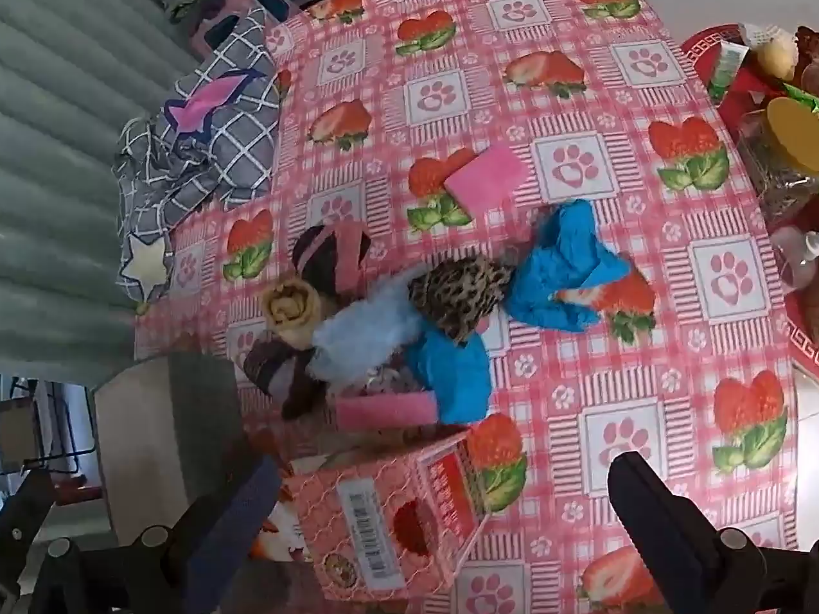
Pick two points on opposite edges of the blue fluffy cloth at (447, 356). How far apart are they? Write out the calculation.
Physical size ≈ 7.8 cm
Edge pixels: (428, 323), (482, 418)
Apparent size = √((482 − 428)² + (418 − 323)²) = 109 px
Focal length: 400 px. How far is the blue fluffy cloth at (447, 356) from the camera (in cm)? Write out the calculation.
Distance = focal length × physical size ÷ apparent size = 400 × 7.8 ÷ 109 = 28.6 cm
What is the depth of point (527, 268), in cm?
28.3
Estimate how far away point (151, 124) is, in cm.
40.6
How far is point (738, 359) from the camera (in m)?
0.268
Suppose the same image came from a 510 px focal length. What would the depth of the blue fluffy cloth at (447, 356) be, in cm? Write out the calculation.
Distance = focal length × physical size ÷ apparent size = 510 × 7.8 ÷ 109 = 36.5 cm
